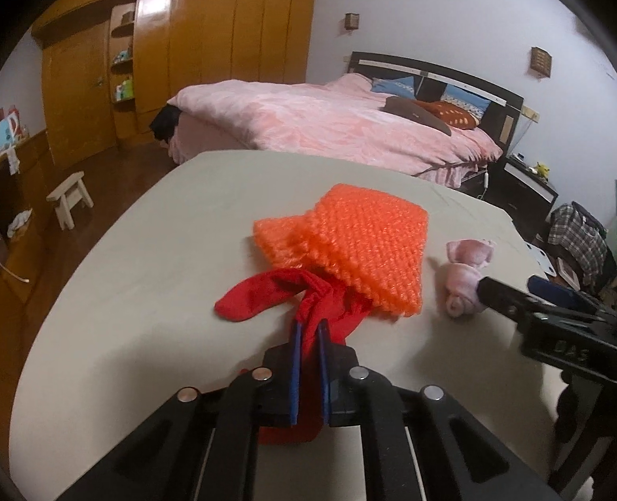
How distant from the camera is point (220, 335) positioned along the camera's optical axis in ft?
0.447

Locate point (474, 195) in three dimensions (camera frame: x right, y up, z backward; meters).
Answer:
(1.119, 0.388, -1.336)

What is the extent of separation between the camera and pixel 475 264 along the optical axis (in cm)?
16.0

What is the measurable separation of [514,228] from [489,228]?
0.317ft

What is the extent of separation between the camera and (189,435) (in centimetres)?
4.5

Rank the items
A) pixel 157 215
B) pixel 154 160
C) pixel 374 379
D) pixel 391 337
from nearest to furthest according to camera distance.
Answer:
pixel 374 379 < pixel 391 337 < pixel 157 215 < pixel 154 160

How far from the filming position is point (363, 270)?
14.6 cm

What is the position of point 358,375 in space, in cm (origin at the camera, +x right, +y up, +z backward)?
(1.7, -4.2, -7.2)

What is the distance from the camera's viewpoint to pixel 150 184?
134.7cm

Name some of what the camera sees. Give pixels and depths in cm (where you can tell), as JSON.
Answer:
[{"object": "grey table", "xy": [131, 272], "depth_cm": 16.4}, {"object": "sock", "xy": [463, 272], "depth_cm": 16.0}, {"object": "orange bubble-wrap sheet", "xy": [356, 248], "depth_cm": 15.8}, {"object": "small stool", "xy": [69, 196]}, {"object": "red cloth", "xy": [269, 297], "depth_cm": 14.6}]

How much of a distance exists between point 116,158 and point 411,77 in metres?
3.040

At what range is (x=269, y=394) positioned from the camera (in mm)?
68

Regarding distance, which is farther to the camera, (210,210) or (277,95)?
(277,95)

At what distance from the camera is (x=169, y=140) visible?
1.318 metres

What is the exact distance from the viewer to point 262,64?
2.346 m

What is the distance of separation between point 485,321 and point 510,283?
8.5cm

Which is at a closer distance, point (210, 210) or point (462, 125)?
point (210, 210)

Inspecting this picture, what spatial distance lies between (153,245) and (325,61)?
3.375 meters
